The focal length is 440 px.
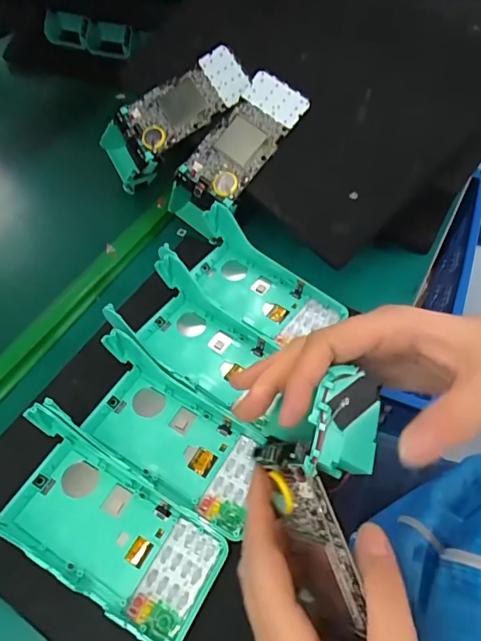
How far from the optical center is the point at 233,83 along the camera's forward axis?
455 millimetres

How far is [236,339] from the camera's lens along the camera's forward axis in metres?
0.396

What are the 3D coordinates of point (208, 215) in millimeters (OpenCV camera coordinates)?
(-32, -105, 435)

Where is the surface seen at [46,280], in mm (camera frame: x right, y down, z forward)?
(-494, -101, 1108)

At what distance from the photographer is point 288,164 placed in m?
0.426

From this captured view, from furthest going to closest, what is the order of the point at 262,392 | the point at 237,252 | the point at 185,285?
1. the point at 237,252
2. the point at 185,285
3. the point at 262,392

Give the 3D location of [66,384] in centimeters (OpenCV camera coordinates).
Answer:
(-15.6, 5.7, 39.0)

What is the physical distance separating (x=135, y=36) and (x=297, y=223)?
41.8 cm

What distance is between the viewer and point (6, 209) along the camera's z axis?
102.0 cm

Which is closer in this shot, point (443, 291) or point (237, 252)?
point (237, 252)

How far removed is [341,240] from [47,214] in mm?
851

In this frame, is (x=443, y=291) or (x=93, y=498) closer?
(x=93, y=498)

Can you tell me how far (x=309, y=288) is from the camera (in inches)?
16.39

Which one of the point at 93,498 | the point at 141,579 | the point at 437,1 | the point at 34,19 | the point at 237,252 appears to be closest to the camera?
the point at 141,579

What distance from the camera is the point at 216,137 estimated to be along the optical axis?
440 millimetres

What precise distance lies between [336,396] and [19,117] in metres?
0.897

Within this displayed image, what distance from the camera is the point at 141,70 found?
0.658 metres

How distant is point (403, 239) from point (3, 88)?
0.765 m

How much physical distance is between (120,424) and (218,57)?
0.385 metres

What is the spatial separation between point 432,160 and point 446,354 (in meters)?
0.273

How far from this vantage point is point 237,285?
16.89 inches

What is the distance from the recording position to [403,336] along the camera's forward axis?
0.753 feet

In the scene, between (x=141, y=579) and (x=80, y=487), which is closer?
(x=141, y=579)
